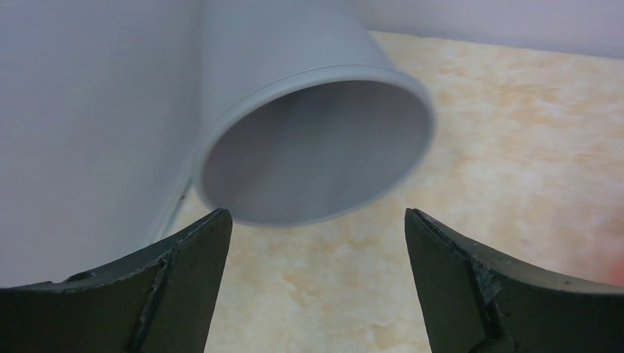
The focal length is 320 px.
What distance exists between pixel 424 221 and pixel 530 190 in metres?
0.361

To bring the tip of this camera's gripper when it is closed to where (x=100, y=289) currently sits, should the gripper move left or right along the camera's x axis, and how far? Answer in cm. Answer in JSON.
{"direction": "left", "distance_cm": 4.3}

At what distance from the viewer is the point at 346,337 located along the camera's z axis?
37.3 centimetres

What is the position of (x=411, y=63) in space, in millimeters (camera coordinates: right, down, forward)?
(153, -183, 513)

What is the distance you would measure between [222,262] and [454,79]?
1.543 ft

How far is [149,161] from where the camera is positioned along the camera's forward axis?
469 millimetres

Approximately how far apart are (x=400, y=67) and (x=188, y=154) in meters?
0.381

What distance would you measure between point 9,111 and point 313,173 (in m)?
0.335

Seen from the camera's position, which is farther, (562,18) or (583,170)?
(562,18)

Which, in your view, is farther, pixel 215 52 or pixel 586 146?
pixel 586 146

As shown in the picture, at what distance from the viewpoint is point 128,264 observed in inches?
3.32

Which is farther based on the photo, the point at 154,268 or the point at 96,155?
the point at 96,155

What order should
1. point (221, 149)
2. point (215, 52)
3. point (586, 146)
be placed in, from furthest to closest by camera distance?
point (586, 146) > point (221, 149) > point (215, 52)

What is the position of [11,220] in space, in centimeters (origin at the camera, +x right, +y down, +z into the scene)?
(-31.3, 4.5, 32.1)

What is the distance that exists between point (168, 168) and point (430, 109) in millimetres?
408

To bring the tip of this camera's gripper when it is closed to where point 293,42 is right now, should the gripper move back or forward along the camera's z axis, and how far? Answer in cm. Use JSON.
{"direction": "forward", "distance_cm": 10.6}

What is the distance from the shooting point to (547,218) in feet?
1.268

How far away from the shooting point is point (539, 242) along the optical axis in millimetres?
378

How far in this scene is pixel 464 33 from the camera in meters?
0.504

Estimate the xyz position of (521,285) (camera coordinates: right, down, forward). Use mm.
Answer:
(42, 22, 65)

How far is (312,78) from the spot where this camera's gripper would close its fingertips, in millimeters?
113

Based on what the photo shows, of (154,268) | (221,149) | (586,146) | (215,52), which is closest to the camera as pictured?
(154,268)

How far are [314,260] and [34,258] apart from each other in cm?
31.9

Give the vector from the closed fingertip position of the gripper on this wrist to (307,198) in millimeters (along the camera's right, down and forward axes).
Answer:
(-13, 12, 294)

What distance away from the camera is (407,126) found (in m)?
0.357

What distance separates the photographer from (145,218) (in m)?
0.480

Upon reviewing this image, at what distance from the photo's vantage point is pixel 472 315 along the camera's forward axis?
0.275ft
